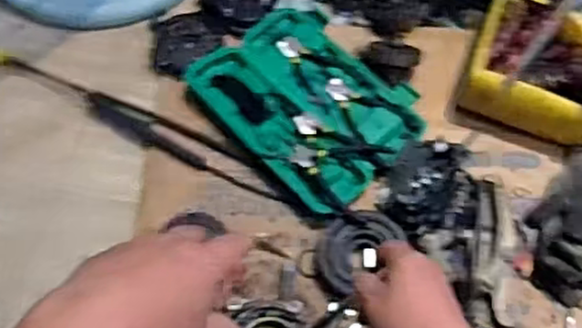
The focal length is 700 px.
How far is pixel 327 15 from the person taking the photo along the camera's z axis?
107.5 cm

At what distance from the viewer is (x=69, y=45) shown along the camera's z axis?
1044 mm

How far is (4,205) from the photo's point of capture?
947 mm

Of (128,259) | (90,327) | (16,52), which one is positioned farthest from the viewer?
(16,52)

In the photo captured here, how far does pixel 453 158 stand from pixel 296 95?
24.2 centimetres

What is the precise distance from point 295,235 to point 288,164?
3.79 inches

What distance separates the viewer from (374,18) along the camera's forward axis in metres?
1.058

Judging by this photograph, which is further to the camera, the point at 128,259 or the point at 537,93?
the point at 537,93

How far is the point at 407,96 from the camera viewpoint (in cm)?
98.7

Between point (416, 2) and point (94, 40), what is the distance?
1.579 ft

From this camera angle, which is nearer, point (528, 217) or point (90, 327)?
point (90, 327)

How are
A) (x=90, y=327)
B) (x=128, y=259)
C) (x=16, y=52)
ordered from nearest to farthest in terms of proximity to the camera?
(x=90, y=327)
(x=128, y=259)
(x=16, y=52)

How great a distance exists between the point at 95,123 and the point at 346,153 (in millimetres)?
348

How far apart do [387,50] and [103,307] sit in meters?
0.732

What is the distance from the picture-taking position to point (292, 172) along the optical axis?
90.5cm

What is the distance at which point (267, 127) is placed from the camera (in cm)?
96.7

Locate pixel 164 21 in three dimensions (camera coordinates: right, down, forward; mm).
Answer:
(-187, -211, 1054)

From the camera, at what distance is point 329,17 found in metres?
1.087

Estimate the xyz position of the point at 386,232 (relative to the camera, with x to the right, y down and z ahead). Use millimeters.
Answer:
(117, 85, 860)

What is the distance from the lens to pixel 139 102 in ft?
3.258

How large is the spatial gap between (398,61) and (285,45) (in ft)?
0.547

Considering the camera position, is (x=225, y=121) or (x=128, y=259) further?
(x=225, y=121)

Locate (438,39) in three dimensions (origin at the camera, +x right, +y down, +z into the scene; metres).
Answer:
(0.220, -0.186, 1.042)
